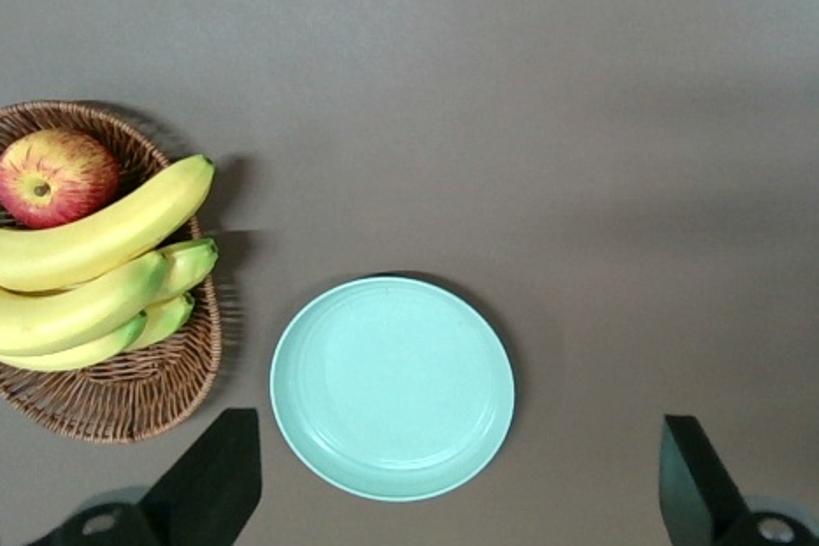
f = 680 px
Please estimate how far the plate @ (391,385) lies ahead of the gripper tips along its pointing axis.
[A] 80.4 cm [B] 162.6 cm [C] 19.6 cm [D] 39.7 cm
[D]
Please estimate how far the apple @ (56,174) lies ahead of the gripper tips along its pointing axis.
[A] 20.8 cm [B] 31.0 cm
[B]
Test item: indicate whether the apple @ (56,174) is located left or right of the gripper.
[A] left [B] right
[A]
Which way to the plate @ (391,385) from the tool tip, left or right?
[A] left [B] right
[A]
wrist camera: gripper needs up or down to point at the apple @ (56,174)?
[A] up [B] down
[A]
